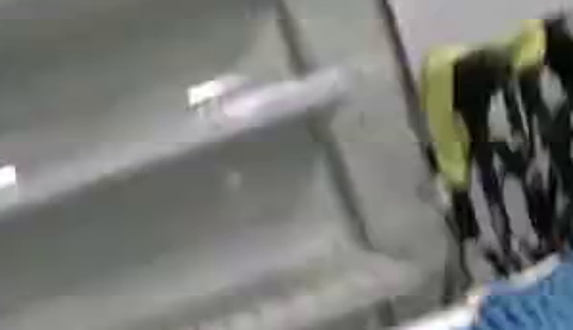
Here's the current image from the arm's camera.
**Question:** Distance from the spot at pixel column 499, row 12 to the spot at pixel column 535, row 106, in metres?
**Answer:** About 0.57 meters

**Question:** How much distance separates the camera from the spot at pixel column 161, row 29, in metres?
**Answer:** About 1.45 meters

**Question:** Work out how far the spot at pixel column 535, row 106 is from the camera's viewpoint. Report lengths in metres.
**Answer:** About 1.36 meters

**Question:** What depth does the camera see the spot at pixel column 499, row 12 at, in metres?
**Answer:** About 1.84 meters

**Question:** What's the camera depth reading for the spot at pixel column 66, row 229, in metres?
**Answer:** About 1.36 meters

**Question:** How far is the spot at pixel column 0, row 110 from me, looking through this camera, in metres?
**Answer:** About 1.36 meters

